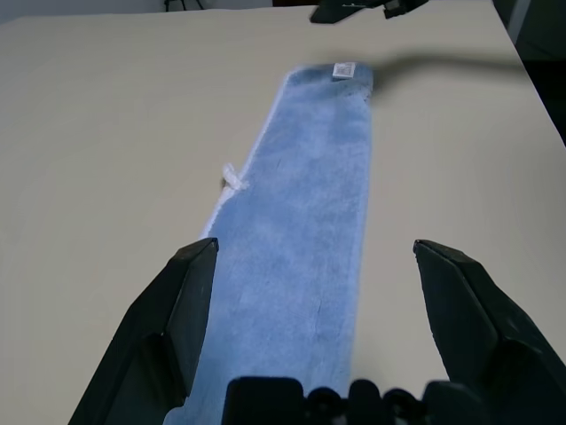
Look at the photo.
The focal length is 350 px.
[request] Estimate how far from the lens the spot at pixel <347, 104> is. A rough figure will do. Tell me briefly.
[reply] The distance between the lens and the spot at pixel <347, 104> is 38 cm.
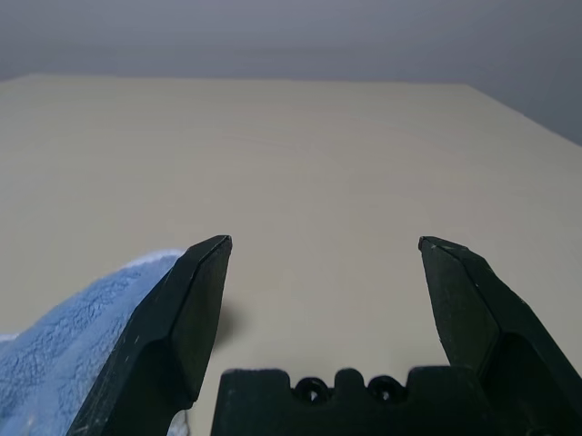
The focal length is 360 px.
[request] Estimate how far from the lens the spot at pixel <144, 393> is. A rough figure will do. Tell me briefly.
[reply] The distance between the lens and the spot at pixel <144, 393> is 7 cm.
